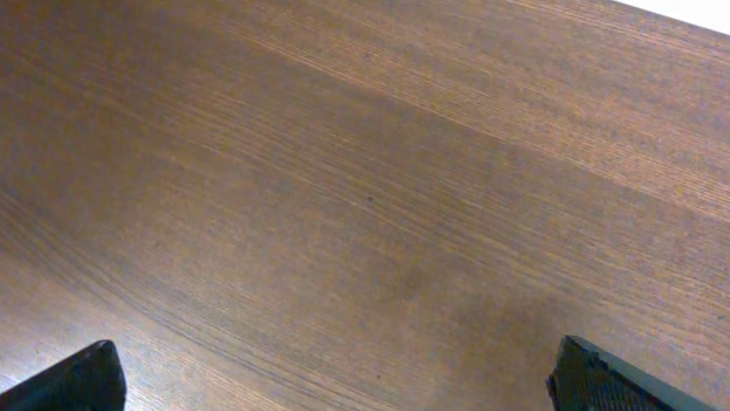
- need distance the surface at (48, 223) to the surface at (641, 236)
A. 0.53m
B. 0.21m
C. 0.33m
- A. 0.53m
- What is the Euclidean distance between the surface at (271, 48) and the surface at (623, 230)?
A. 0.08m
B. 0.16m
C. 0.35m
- C. 0.35m
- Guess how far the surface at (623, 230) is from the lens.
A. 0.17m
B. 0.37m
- B. 0.37m
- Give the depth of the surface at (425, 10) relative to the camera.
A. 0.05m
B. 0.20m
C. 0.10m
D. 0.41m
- D. 0.41m
